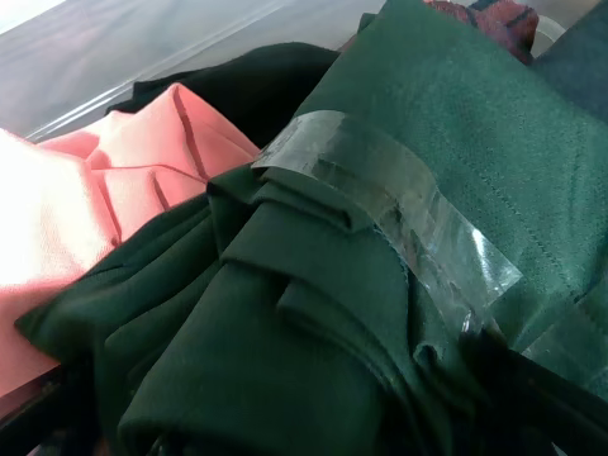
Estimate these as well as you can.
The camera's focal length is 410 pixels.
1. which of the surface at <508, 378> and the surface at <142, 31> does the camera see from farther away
surface at <142, 31>
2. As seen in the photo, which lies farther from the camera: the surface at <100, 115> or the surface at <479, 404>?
surface at <100, 115>
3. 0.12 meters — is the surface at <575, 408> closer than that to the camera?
yes
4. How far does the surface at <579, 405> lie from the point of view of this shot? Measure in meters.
0.070
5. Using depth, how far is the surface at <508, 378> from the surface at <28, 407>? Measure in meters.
0.092
